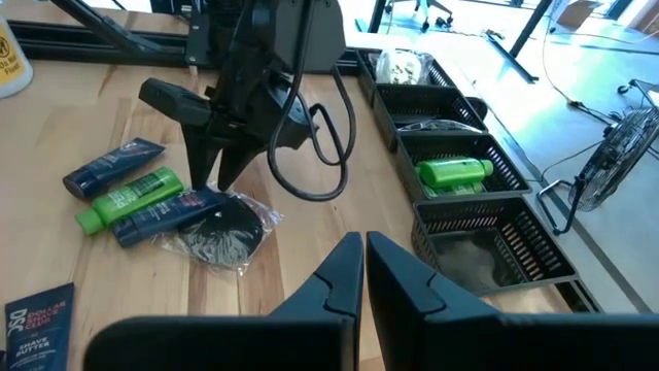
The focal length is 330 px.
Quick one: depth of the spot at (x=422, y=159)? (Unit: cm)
49
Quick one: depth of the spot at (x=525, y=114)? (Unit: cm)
237
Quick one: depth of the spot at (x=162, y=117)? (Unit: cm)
45
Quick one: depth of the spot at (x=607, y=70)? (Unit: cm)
322
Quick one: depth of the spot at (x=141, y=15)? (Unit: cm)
60
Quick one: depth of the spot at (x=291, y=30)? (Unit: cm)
25
